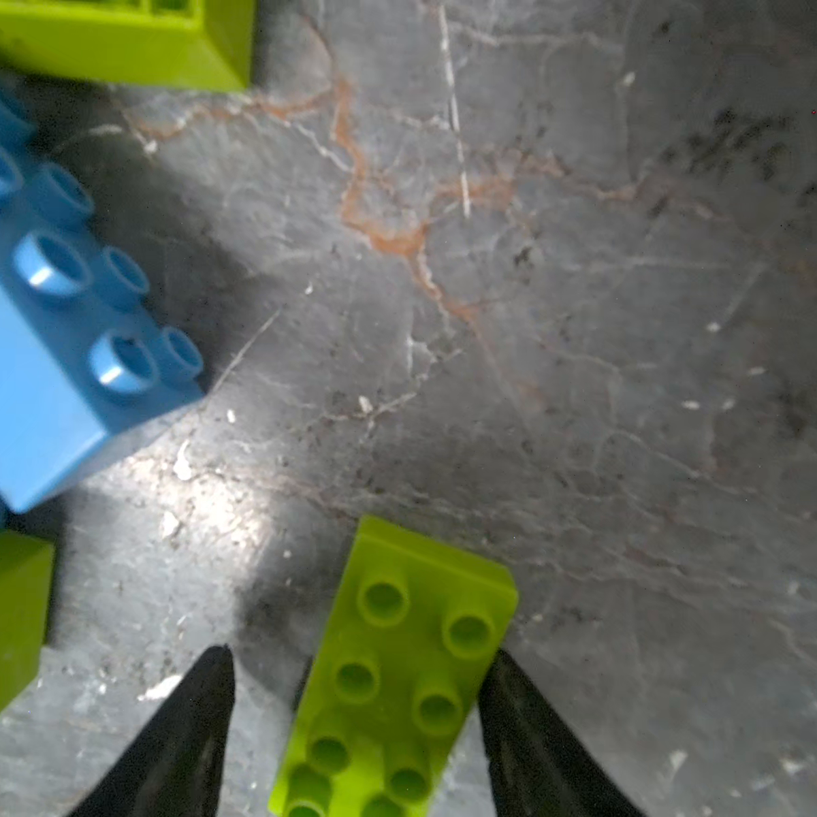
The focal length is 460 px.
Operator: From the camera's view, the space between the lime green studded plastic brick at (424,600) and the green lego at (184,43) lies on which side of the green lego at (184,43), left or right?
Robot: right
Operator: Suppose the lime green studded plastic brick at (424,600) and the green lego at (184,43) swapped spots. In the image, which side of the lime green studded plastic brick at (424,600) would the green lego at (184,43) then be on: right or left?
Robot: right
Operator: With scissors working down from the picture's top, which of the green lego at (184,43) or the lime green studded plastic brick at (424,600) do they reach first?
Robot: the green lego
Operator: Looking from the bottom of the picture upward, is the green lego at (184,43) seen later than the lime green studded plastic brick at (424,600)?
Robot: yes
